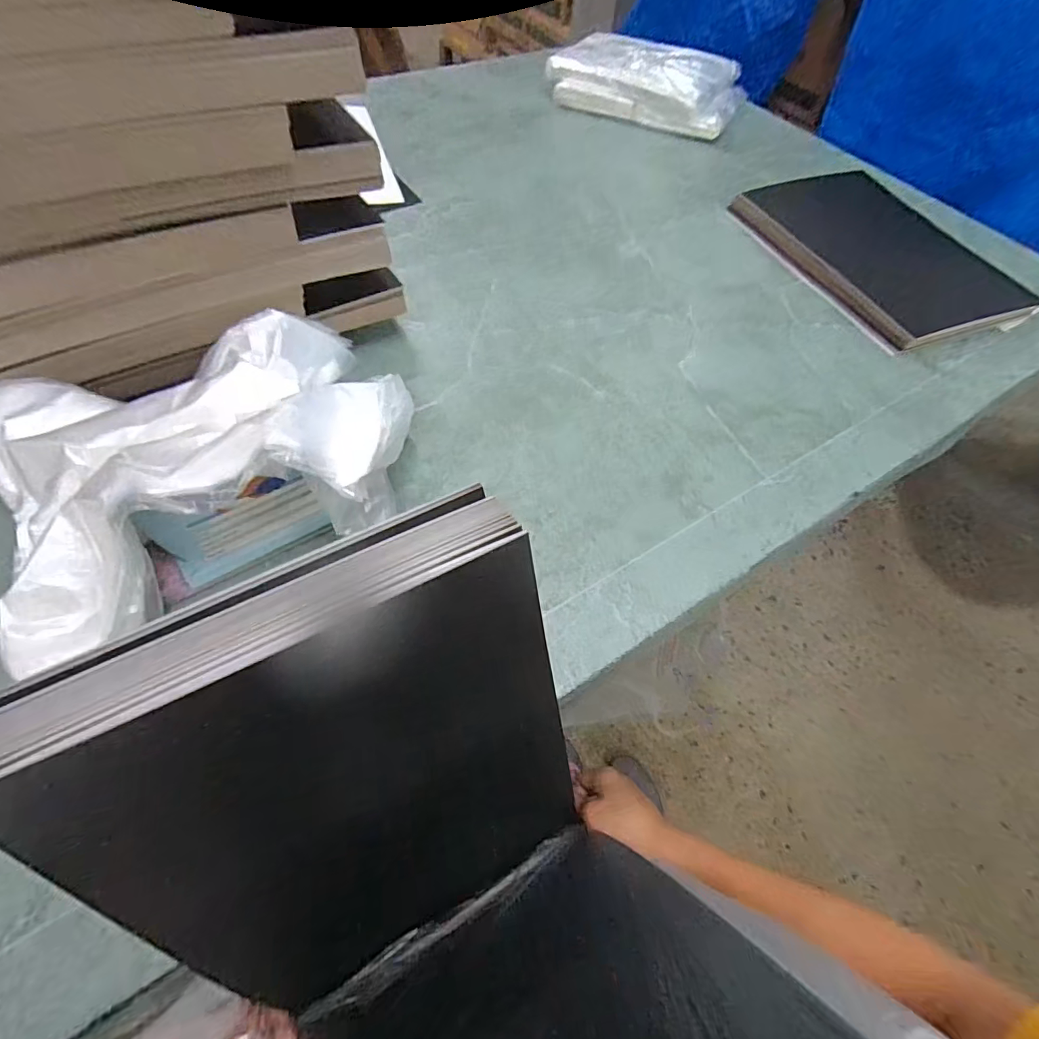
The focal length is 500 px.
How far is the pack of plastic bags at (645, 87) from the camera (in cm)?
102.2
